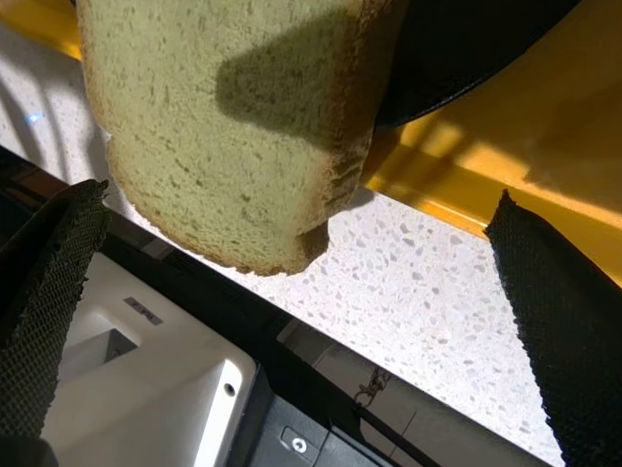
Guess how far the point at (575, 95) is from the lens. Give it in centimeters.
about 12.8 centimeters
Point to the bread. Don't guess: give "missing" if it isn't shown.
(232, 108)
